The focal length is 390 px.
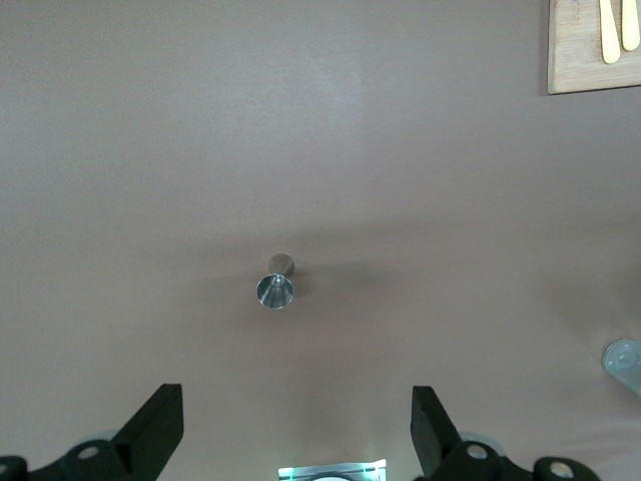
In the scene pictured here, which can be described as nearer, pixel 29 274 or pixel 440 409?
pixel 440 409

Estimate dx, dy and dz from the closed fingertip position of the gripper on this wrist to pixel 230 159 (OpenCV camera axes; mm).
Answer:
(-126, -187, 405)

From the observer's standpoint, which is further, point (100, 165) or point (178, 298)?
point (178, 298)

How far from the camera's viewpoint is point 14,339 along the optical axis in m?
0.625

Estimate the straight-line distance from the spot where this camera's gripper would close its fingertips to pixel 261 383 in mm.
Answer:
536

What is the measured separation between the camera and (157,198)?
0.579 meters

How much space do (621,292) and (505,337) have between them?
0.205 metres

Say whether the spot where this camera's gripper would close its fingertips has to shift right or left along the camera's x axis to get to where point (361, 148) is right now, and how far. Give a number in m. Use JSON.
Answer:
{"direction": "right", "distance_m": 0.065}

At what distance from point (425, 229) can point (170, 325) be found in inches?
17.17

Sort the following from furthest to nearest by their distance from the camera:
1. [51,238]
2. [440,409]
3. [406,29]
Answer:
1. [51,238]
2. [406,29]
3. [440,409]

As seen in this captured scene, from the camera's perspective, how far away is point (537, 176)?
59.1 centimetres

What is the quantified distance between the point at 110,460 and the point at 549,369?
0.747 metres

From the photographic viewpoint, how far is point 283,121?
559 millimetres

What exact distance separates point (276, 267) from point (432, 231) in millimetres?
247

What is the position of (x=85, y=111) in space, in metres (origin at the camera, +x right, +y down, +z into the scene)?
(-0.338, -0.188, 0.546)

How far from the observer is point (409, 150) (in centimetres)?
57.5

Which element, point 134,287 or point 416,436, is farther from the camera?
point 134,287

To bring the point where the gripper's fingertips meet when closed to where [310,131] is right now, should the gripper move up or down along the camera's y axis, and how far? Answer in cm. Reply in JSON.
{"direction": "up", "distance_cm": 22.6}

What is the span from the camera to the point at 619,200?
23.79 inches

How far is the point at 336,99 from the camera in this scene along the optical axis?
55.4 centimetres

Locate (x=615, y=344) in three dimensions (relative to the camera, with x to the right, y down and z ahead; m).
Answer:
(0.502, 0.172, 0.661)

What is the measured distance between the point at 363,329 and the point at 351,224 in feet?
0.582

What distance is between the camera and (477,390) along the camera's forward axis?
680 mm

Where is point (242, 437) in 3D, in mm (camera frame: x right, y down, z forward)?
(-144, 343, 686)

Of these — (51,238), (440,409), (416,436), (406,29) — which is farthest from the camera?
(51,238)

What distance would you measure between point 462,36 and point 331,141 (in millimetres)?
233

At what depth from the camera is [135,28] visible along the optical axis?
52.2 centimetres
